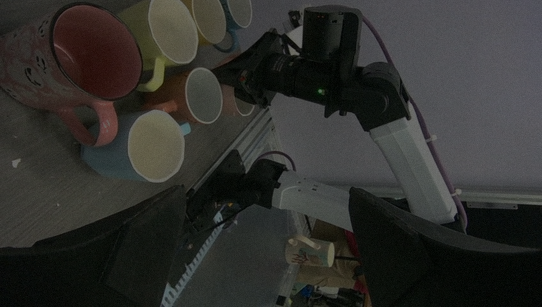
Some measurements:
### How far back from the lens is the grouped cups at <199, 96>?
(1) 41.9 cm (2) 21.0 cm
(1)

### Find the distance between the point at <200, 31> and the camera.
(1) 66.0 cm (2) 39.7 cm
(2)

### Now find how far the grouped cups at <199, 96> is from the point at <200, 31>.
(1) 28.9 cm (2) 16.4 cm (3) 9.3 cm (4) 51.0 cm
(3)

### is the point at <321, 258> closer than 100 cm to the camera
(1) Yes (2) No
(1)

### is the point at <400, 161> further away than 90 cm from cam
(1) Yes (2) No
(2)

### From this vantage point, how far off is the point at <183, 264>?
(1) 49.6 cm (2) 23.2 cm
(1)

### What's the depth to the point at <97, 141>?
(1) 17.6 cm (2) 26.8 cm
(2)

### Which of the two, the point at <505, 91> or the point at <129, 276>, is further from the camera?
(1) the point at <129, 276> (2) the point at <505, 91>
(2)

